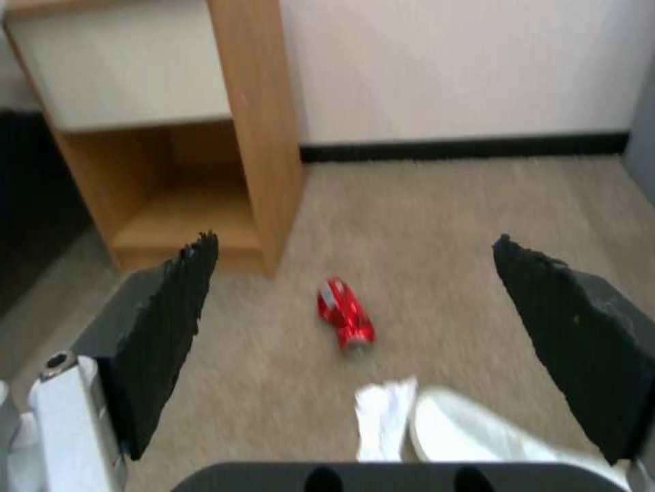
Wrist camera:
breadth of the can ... 60 millimeters
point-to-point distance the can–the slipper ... 229 millimeters
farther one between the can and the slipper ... the can
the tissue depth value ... 488 millimeters
